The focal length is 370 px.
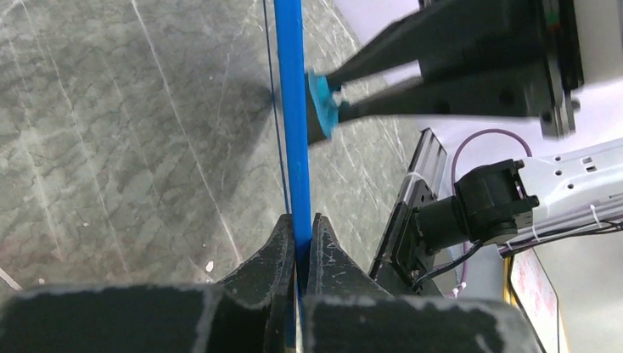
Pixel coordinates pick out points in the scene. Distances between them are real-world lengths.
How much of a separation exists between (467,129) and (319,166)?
0.44 m

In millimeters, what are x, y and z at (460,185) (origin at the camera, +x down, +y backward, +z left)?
(11, -442, -183)

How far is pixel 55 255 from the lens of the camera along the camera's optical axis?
19.7 centimetres

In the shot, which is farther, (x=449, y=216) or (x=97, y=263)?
(x=449, y=216)

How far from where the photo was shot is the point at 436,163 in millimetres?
680

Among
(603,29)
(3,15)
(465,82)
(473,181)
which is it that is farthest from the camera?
(473,181)

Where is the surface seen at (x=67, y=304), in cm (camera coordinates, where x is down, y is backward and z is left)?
(1.2, -3.4, 2.2)

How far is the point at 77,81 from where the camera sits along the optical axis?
0.801 ft

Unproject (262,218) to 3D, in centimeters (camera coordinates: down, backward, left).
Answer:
(3.6, -31.3, 4.1)

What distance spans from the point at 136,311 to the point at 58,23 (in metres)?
0.29

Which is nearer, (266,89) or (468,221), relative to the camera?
(266,89)

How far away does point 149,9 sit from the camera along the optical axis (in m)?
0.32

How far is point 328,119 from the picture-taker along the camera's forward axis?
18.7 centimetres

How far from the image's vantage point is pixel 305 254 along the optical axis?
10.4 cm

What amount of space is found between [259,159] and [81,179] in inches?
5.87

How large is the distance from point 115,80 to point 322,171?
8.47 inches

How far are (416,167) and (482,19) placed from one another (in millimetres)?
470

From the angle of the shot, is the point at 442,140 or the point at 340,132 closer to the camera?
the point at 340,132

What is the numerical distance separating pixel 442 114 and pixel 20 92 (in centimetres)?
23.6

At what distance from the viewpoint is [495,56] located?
154 mm

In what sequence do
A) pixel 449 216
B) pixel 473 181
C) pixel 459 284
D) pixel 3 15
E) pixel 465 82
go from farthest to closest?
1. pixel 459 284
2. pixel 449 216
3. pixel 473 181
4. pixel 3 15
5. pixel 465 82

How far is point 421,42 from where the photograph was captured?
0.17 meters

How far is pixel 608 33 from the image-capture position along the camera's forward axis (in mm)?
122
